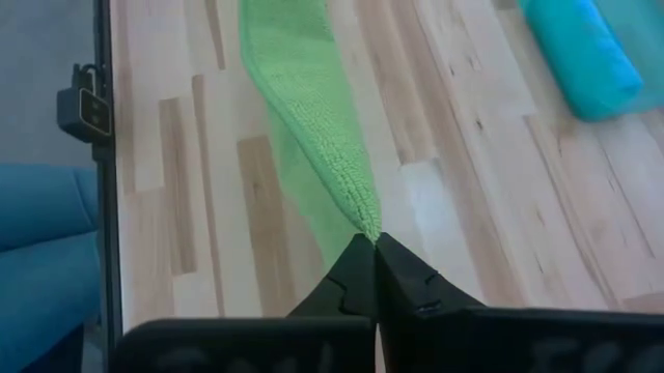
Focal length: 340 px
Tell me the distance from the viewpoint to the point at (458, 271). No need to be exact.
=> 334 millimetres.
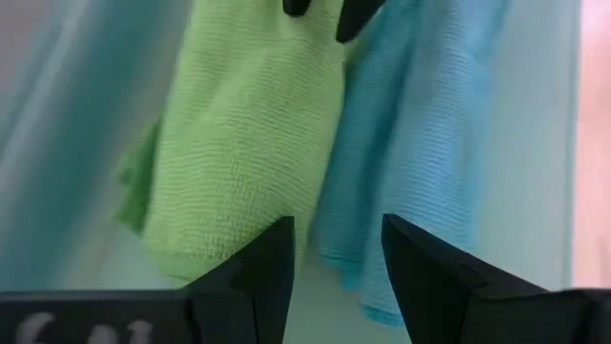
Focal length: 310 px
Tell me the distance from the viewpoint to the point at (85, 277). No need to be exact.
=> 148 millimetres.
